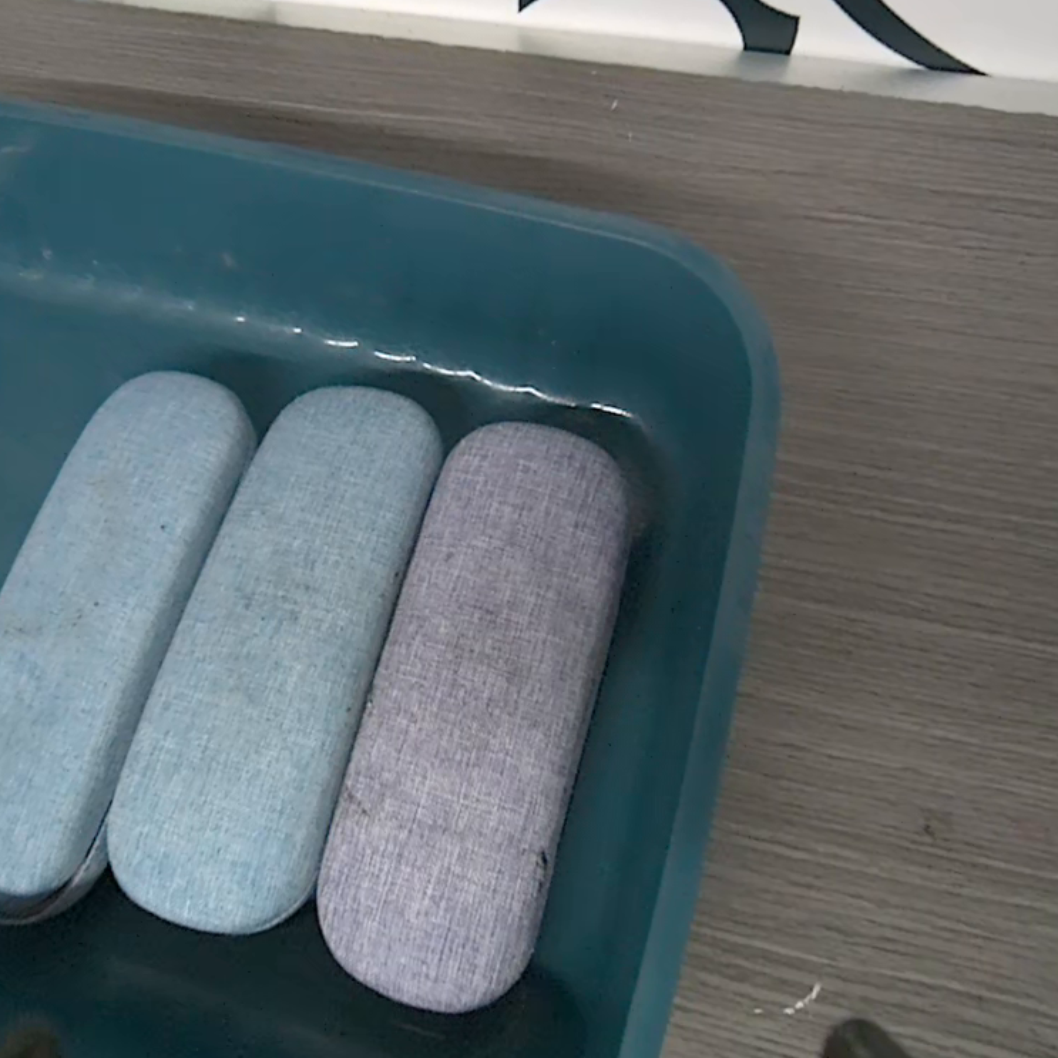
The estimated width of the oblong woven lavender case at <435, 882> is 5.7 centimetres.
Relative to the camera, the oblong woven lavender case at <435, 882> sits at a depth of 24.2 centimetres.
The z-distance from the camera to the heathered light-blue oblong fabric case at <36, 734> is 26.9 centimetres.
